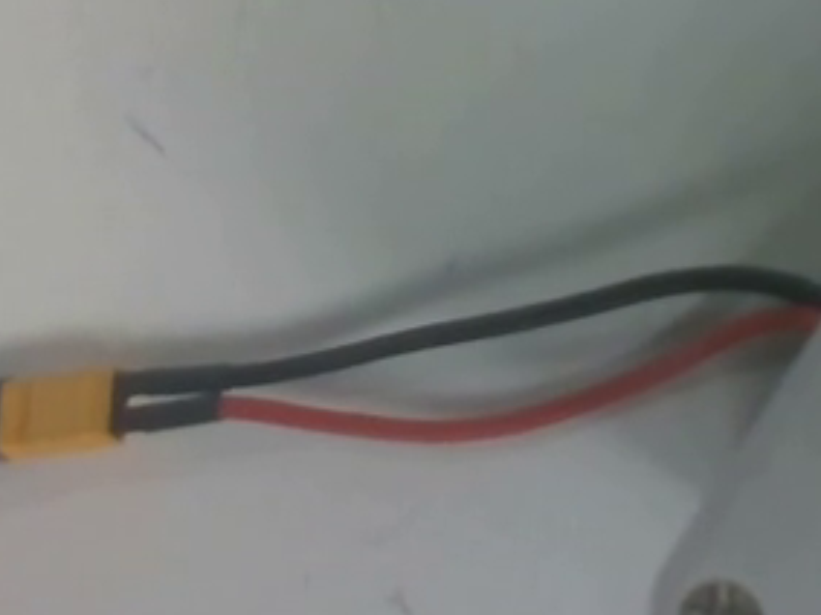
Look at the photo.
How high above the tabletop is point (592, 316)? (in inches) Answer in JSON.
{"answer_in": 0.0}
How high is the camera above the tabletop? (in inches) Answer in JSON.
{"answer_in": 8.7}
